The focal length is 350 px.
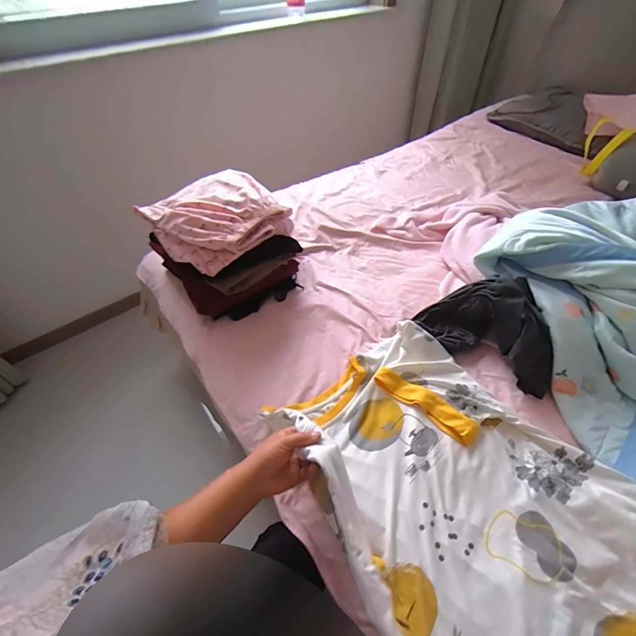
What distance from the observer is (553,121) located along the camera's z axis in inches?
52.46

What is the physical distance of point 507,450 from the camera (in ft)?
1.92

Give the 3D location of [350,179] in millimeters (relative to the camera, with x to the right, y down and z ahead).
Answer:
(109, -458, 1165)

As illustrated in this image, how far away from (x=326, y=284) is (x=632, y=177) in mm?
961

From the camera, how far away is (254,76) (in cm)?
148.0

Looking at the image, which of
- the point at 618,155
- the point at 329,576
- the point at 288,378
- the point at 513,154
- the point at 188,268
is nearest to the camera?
the point at 329,576

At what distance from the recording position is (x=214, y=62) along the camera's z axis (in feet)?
4.34

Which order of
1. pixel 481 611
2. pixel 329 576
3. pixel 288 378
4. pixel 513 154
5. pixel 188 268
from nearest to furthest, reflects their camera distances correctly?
pixel 481 611, pixel 329 576, pixel 288 378, pixel 188 268, pixel 513 154

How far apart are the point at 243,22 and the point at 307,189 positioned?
2.186 ft

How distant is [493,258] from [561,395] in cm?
29.2

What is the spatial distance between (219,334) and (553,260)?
69.8cm

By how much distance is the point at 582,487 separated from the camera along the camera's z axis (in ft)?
1.73

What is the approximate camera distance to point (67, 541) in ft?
1.24

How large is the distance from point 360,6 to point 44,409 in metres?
1.98

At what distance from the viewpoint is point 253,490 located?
461mm

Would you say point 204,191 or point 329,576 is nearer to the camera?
point 329,576

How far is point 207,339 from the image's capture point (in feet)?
2.60

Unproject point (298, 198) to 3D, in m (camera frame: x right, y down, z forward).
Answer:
(-0.061, -0.369, 1.088)

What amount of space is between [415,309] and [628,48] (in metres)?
1.60

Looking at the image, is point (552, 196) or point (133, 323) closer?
point (552, 196)

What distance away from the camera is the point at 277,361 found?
72.9 cm

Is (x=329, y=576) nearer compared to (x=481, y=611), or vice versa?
(x=481, y=611)

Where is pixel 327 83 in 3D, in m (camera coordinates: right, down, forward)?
(0.047, -1.110, 1.667)
